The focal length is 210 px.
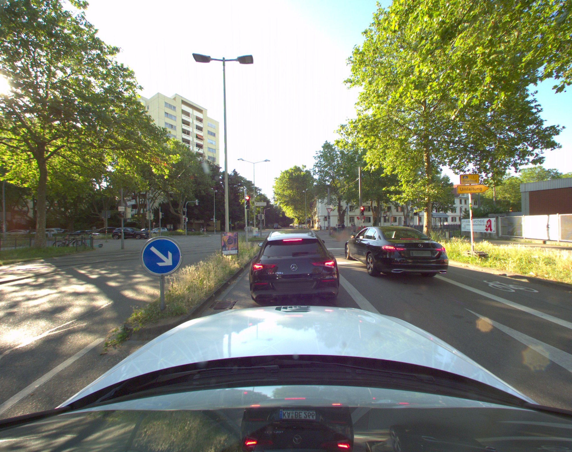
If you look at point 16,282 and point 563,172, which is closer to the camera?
point 16,282

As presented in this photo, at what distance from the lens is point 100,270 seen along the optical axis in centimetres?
821

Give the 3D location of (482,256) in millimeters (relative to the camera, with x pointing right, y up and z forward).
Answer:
(7386, -1203, 8222)

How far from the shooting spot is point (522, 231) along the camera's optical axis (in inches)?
598

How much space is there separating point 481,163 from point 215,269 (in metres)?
20.6

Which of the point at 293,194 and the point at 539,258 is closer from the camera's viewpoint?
the point at 539,258

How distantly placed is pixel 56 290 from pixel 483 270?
1250 centimetres

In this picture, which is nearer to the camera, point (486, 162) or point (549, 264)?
point (549, 264)

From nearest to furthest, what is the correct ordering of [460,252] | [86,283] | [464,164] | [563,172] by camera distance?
1. [86,283]
2. [460,252]
3. [464,164]
4. [563,172]

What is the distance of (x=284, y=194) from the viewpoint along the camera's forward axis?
6163 centimetres

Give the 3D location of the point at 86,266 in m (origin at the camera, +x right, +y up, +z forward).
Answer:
(-8.77, -1.78, 9.24)

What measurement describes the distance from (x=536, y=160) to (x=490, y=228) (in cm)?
806

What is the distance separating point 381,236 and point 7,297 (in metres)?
9.61

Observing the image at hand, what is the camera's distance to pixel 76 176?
17.9m

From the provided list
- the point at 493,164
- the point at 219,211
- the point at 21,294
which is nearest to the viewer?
the point at 21,294

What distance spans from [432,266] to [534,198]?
24.4 meters

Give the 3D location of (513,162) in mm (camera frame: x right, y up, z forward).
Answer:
(15281, 4175, 14640)

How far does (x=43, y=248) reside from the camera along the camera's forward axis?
45.0 feet

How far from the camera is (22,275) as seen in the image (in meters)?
7.54

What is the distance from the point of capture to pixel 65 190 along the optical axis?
1818 cm

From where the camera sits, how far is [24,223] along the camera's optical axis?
72.6 metres

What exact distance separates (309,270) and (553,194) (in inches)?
1092

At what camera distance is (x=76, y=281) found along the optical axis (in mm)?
6679
